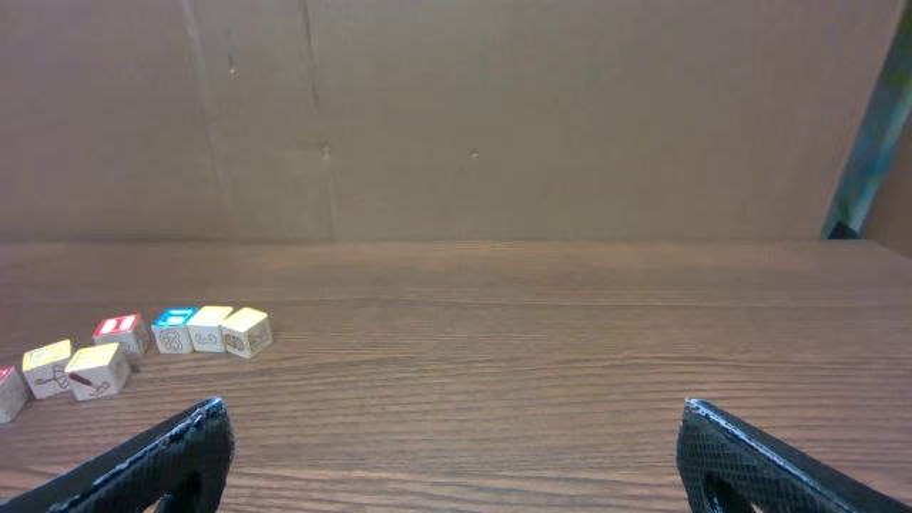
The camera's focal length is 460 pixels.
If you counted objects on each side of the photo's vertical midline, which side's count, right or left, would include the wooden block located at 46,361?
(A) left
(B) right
A

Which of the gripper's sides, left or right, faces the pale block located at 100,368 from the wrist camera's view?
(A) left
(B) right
A

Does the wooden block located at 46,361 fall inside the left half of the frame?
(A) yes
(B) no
A

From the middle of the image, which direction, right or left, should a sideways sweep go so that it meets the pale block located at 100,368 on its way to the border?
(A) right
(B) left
B

